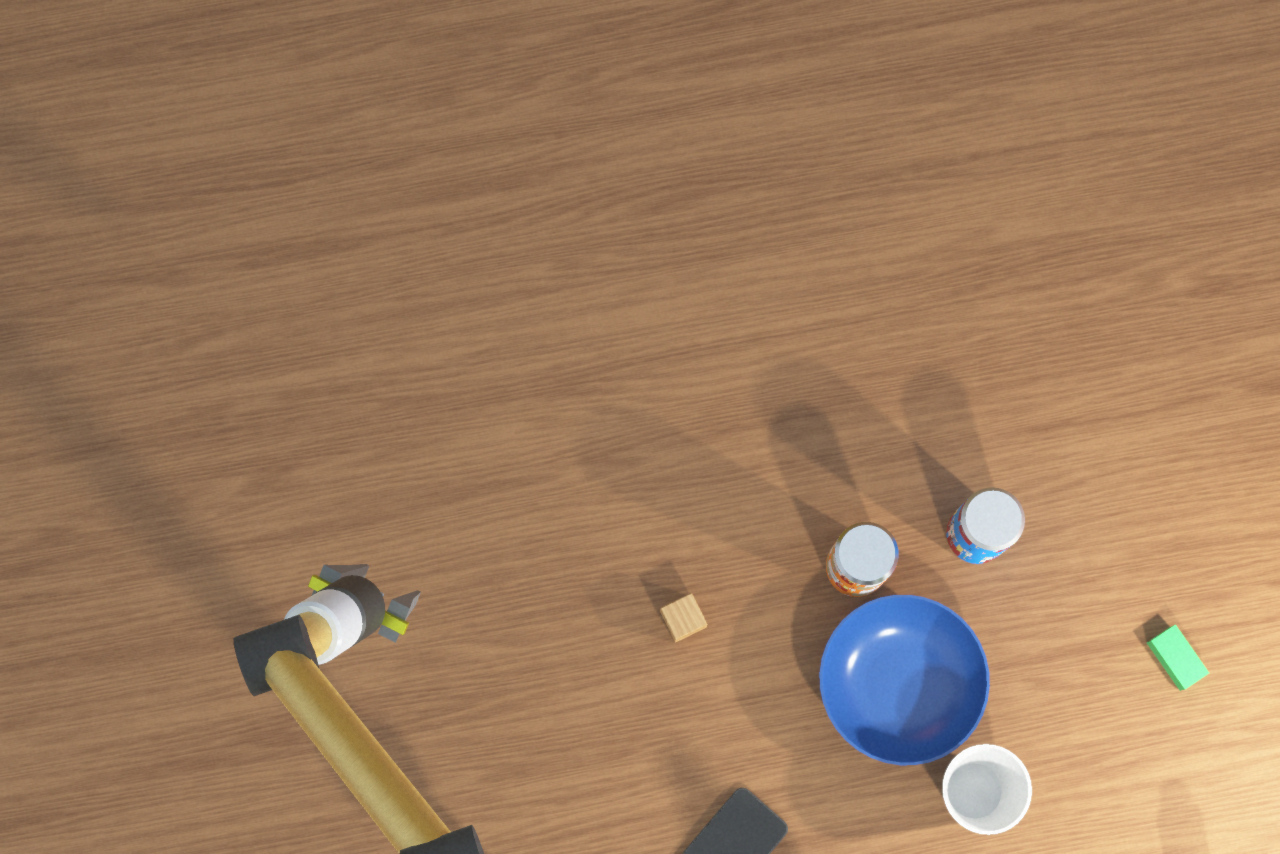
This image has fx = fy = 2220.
How far into the scene is the cube located at (683, 617), counting from the camera?
[1] 3.7 ft [2] 7.7 ft
2
Depth estimate for the can located at (862, 559), please.
[1] 7.5 ft [2] 3.0 ft [3] 4.8 ft [4] 11.8 ft
1
From the point at (424, 759), how far is the cup located at (987, 789)?
[1] 1.2 ft [2] 2.0 ft
2
